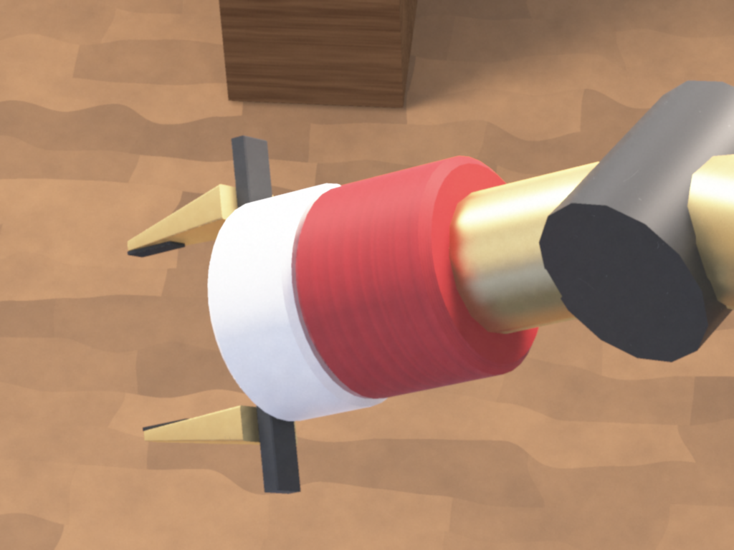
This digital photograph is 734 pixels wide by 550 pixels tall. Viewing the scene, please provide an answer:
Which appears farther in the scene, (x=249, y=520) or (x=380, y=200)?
(x=249, y=520)

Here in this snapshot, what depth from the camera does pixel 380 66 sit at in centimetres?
264.2

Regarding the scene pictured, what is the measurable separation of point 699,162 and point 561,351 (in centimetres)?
160.1

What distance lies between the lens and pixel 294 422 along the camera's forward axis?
976 mm

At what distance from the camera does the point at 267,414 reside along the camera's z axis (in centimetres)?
96.7

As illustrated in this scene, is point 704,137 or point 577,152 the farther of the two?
point 577,152

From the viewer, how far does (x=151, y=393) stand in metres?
2.449

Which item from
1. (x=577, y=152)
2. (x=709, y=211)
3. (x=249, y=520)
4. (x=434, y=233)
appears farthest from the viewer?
(x=577, y=152)

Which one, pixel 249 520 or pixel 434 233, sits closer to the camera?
pixel 434 233

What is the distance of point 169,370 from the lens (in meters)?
2.466

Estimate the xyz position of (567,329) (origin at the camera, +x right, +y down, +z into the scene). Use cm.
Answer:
(17.1, 4.7, 248.2)

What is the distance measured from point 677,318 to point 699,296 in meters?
0.016

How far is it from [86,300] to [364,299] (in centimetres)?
163.0

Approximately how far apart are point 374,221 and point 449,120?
1.756 metres

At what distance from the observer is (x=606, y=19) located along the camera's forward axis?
108.55 inches

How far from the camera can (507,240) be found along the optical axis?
90.0cm

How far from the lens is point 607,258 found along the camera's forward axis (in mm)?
872

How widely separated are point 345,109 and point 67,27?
0.970 feet

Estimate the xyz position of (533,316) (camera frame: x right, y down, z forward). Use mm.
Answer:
(52, 13, 911)

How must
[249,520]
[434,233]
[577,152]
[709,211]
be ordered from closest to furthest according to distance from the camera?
[709,211] < [434,233] < [249,520] < [577,152]

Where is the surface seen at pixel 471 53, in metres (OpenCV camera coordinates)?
(0.098, -0.209, 2.731)

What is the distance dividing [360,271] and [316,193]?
0.049 meters

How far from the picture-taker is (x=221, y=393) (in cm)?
244.6
